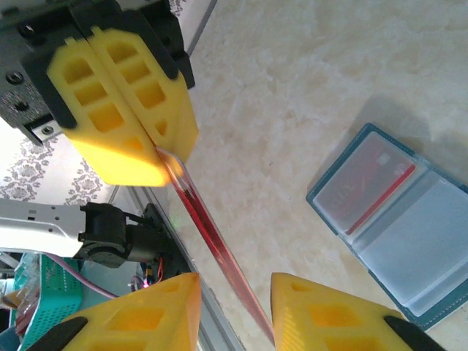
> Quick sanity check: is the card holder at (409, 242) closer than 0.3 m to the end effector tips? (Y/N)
Y
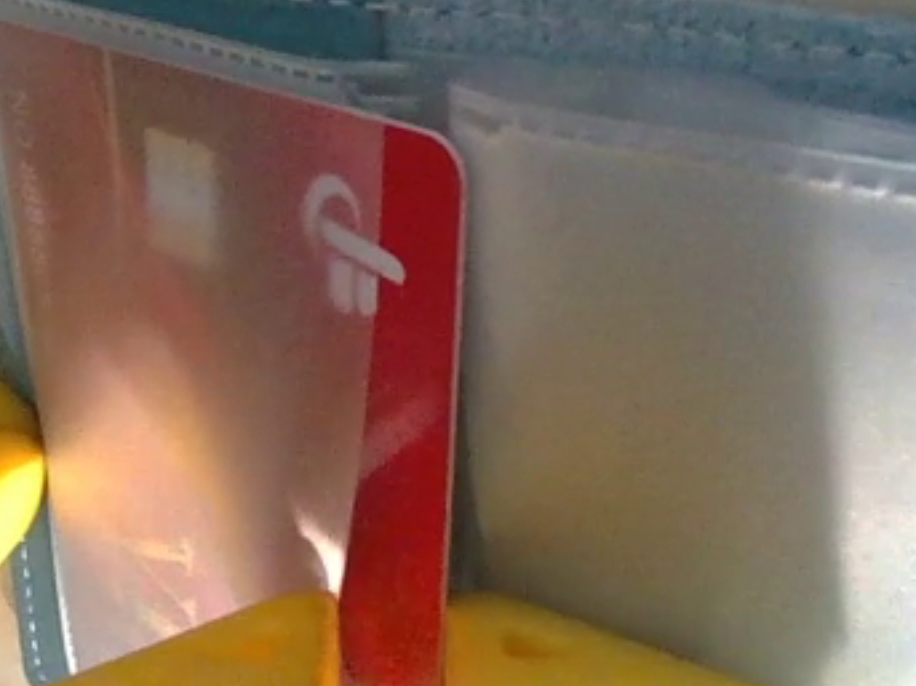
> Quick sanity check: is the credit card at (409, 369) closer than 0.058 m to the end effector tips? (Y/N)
Y
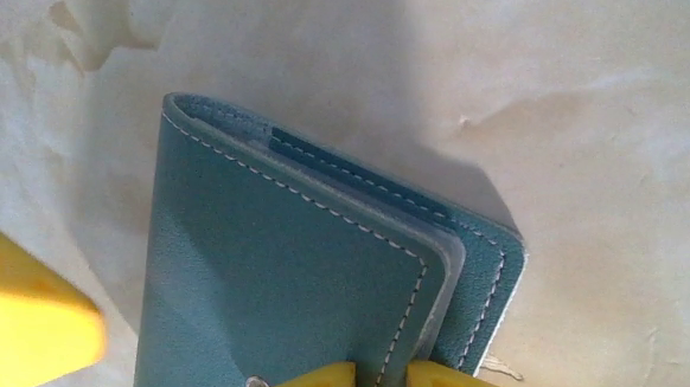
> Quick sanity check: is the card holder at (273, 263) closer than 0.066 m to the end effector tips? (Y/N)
Y
